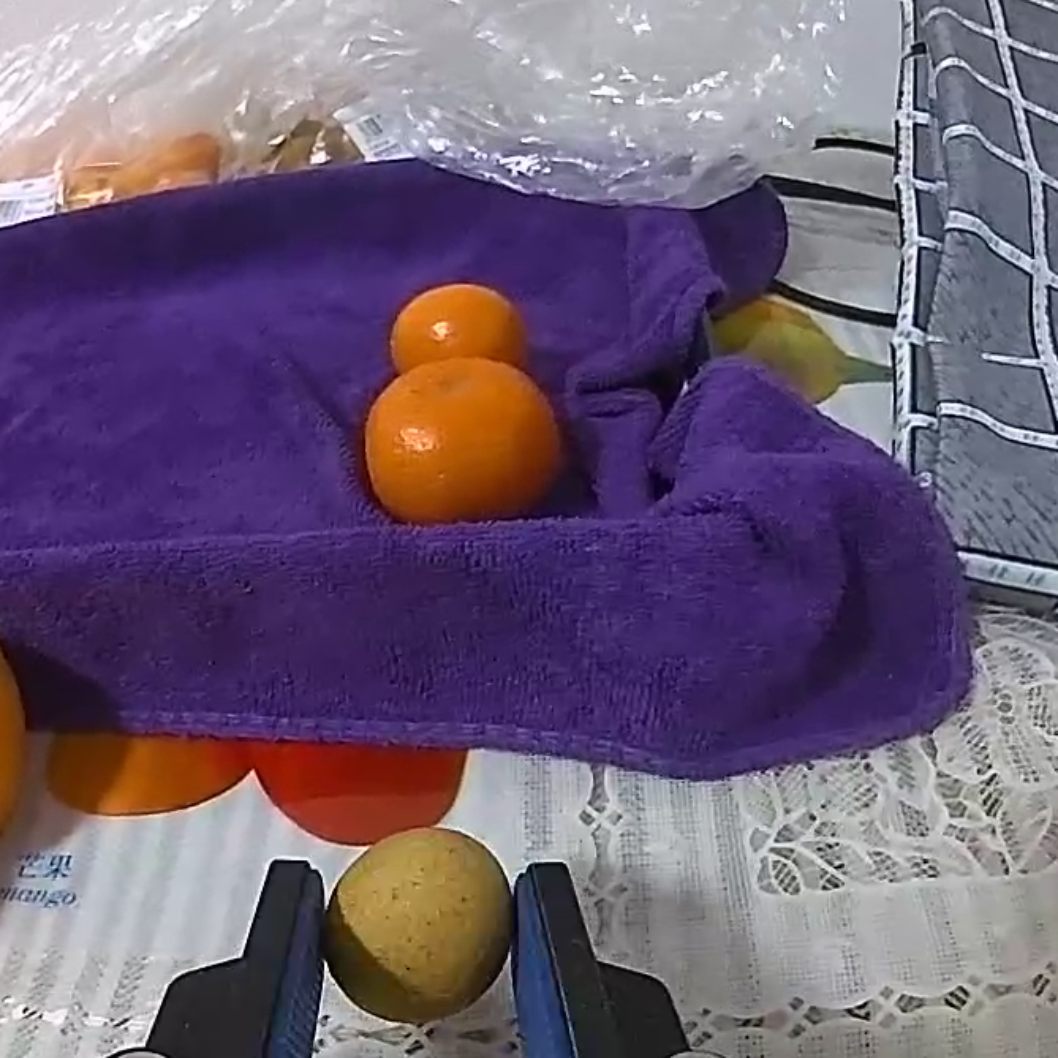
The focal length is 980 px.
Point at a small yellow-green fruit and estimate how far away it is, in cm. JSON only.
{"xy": [418, 925], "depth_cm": 10.8}
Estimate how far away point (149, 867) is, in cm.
16.2
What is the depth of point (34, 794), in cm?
17.7
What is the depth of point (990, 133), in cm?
23.0
